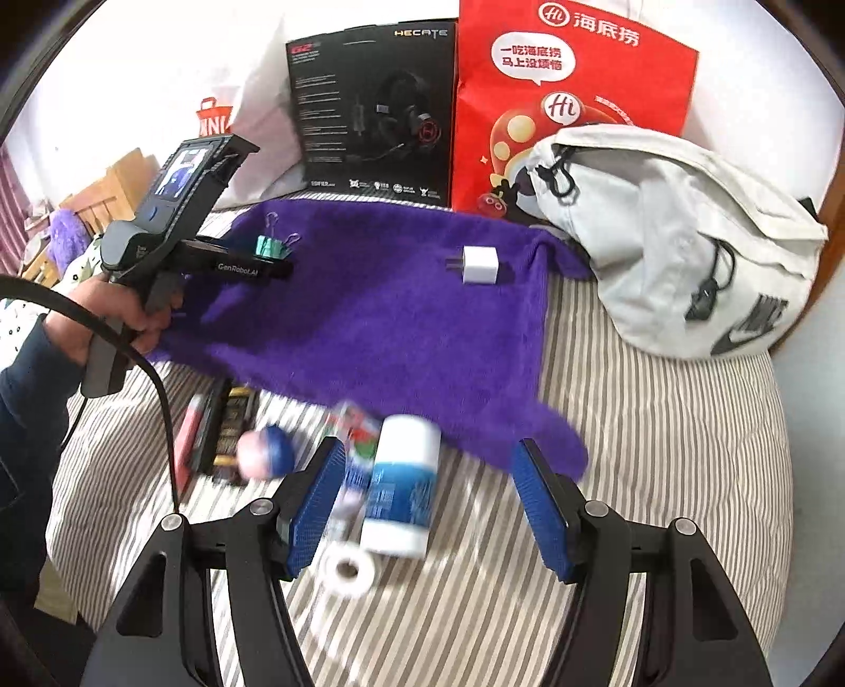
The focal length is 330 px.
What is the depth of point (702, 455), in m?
0.19
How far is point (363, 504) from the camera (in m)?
0.18
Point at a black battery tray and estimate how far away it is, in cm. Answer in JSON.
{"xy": [227, 433], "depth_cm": 19.6}
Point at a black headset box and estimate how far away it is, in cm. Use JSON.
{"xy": [376, 111], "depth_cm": 28.5}
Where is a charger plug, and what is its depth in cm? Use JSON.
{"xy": [480, 264], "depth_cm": 26.3}
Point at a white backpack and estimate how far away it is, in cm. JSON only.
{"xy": [660, 239], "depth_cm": 17.2}
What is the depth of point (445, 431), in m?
0.18
